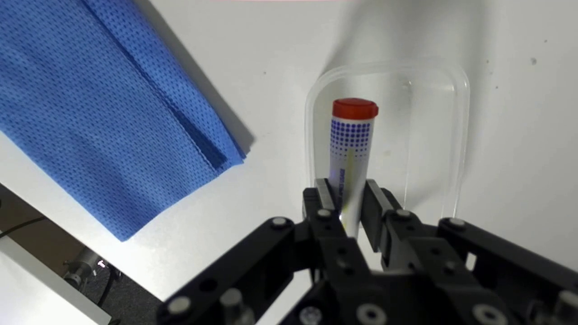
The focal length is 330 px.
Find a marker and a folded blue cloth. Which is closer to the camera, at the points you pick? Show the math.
Marker: pixel (351, 140), depth ≈ 14.8 cm
Folded blue cloth: pixel (113, 113), depth ≈ 24.1 cm
Depths: 14.8 < 24.1
Closer: marker
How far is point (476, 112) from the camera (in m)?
0.283
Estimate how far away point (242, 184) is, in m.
0.282
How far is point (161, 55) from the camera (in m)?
0.229
